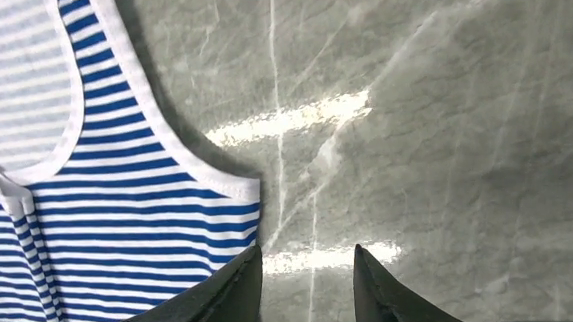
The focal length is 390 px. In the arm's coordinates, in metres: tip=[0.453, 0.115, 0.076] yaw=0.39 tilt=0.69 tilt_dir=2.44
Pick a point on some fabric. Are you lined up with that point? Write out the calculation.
Fabric: at (113, 219)
Where the gripper would land if lowered vertically: (353, 212)
Error right in the image ≈ -0.167 m
Error up in the image ≈ -0.022 m
Image right, in the arm's axes = (cos(yaw), sin(yaw)) = (cos(0.39), sin(0.39)) = (0.925, 0.380)
Image up, in the arm's axes = (-sin(yaw), cos(yaw)) = (-0.380, 0.925)
Move = error right × image right + error up × image up = -0.167 × (0.925, 0.380) + (-0.022) × (-0.380, 0.925) = (-0.146, -0.084) m
Goal = tip + move = (0.453, 0.115) + (-0.146, -0.084) = (0.307, 0.031) m
Distance to move = √((-0.146)² + (-0.084)²) = 0.168 m
Lined up (within 0.02 m)? 0.168 ≥ 0.02, so no
